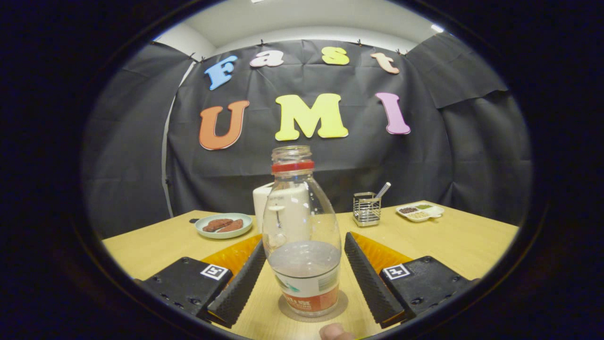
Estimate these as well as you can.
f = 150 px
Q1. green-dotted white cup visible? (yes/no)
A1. No

Q2. Quick one: depth of the small snack tray located at (x=421, y=211)? Measure in cm.
A2. It's about 44.1 cm away.

